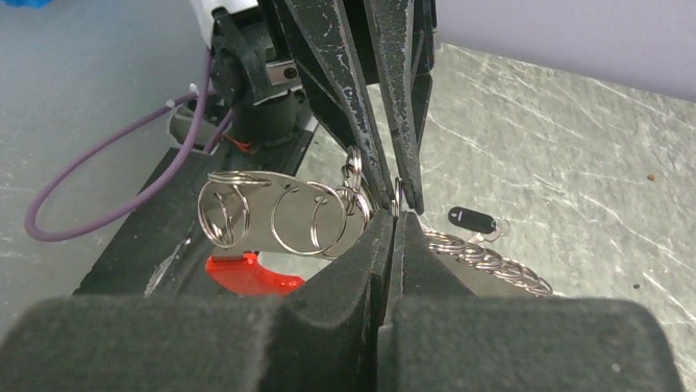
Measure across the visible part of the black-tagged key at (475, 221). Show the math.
Physical size ~ 5.0 cm
Endpoints: (448, 213), (495, 227)
Size in pixels = sqrt((495 - 448)**2 + (227 - 213)**2) = 49 px
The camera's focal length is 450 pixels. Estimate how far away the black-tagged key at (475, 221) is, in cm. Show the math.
Distance from the camera = focal length * physical size / size in pixels = 450 * 5.0 / 49 = 45.9 cm
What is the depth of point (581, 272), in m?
0.440
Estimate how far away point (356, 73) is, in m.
0.149
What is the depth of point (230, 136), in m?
0.465
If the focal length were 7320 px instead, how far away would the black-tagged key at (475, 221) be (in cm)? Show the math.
Distance from the camera = focal length * physical size / size in pixels = 7320 * 5.0 / 49 = 746.9 cm
